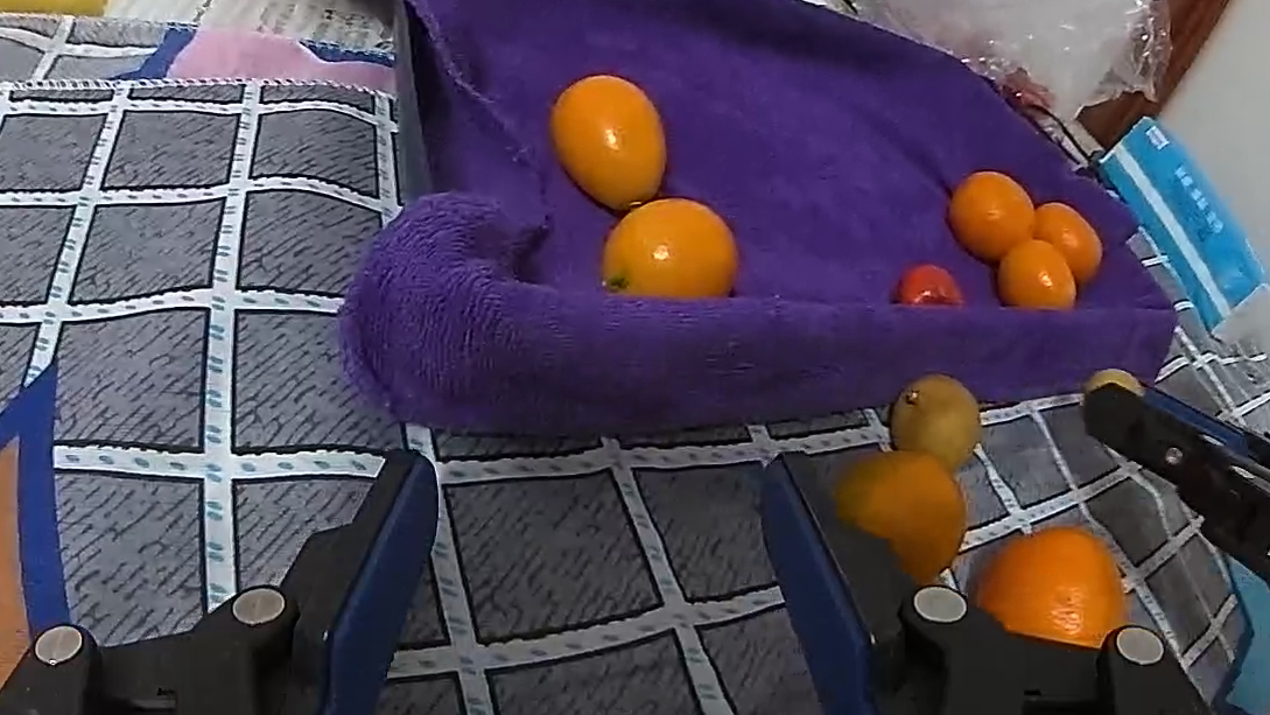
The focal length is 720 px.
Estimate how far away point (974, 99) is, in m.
0.358
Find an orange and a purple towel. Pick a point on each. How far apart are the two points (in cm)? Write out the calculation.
Orange: at (674, 249), depth ≈ 16.5 cm
Purple towel: at (823, 133), depth ≈ 30.1 cm
Difference across the image ≈ 10.0 cm
Depth difference = 30.1 − 16.5 = 13.6 cm
Straight-line distance = √(difference across the image² + depth difference²) = √(10.0² + 13.6²) = 16.9 cm
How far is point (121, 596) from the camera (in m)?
0.093
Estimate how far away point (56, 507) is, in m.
0.097
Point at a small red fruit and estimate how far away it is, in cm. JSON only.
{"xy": [927, 286], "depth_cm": 20.7}
